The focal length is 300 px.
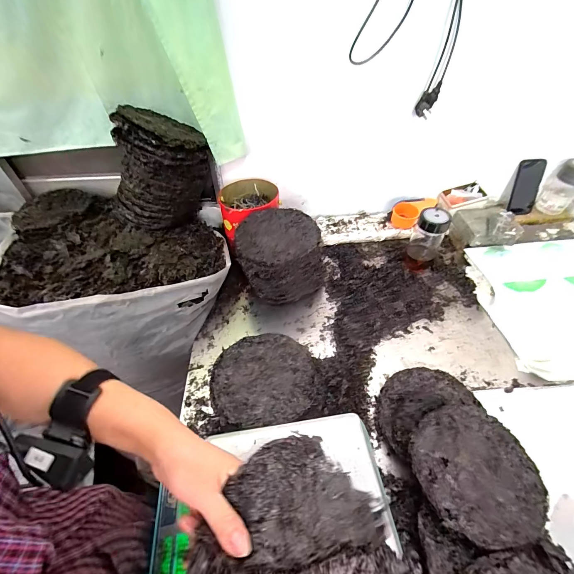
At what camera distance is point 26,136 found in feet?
2.533

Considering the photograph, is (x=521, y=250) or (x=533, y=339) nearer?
(x=533, y=339)

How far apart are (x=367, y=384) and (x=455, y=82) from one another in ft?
2.563

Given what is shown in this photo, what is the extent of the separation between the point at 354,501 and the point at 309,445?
0.186 feet

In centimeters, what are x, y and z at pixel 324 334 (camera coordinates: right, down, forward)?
(9.3, 11.9, 74.6)

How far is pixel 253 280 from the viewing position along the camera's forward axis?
0.734m

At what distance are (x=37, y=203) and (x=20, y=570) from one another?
919 millimetres

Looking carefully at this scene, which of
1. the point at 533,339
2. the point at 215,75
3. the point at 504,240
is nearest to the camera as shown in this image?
the point at 215,75

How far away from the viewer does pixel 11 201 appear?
887mm

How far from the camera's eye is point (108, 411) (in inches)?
11.08

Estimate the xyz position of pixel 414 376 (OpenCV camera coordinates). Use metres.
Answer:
(0.273, 0.191, 0.644)

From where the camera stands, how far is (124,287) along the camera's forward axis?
25.69 inches

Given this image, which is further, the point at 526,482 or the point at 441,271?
the point at 441,271

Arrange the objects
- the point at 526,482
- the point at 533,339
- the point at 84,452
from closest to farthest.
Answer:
1. the point at 84,452
2. the point at 526,482
3. the point at 533,339

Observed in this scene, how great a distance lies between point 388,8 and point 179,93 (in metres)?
0.502

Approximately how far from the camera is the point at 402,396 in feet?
2.004

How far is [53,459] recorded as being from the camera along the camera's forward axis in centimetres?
26.7

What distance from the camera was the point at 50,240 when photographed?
765 mm

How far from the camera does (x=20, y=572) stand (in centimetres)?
20.9

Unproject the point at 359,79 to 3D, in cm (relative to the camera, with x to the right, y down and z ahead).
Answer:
(17.8, -51.1, 73.9)

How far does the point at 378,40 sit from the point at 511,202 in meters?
0.683

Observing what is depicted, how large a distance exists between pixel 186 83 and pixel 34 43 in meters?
0.299

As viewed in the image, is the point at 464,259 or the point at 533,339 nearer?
the point at 533,339
